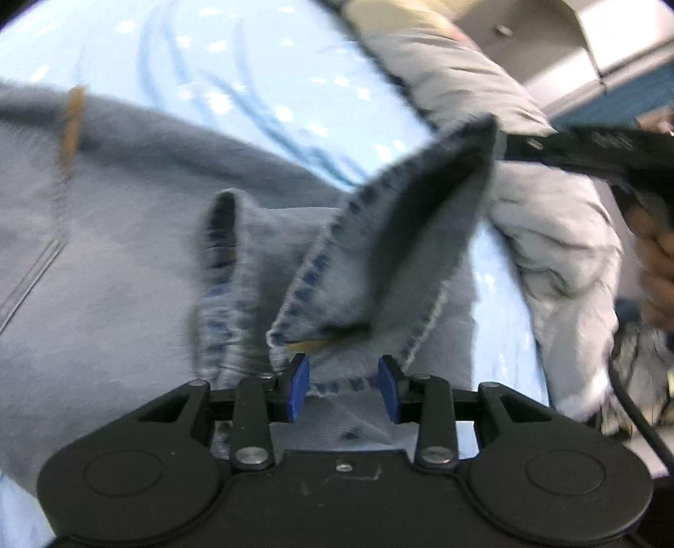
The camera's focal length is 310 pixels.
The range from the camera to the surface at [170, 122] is 15.7 centimeters.
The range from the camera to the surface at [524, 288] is 56.3 centimeters.
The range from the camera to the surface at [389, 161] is 40.5 centimeters.
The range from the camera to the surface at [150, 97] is 22.1 centimeters.
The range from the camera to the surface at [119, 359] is 12.9 centimeters.
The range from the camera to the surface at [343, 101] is 39.7 centimeters.
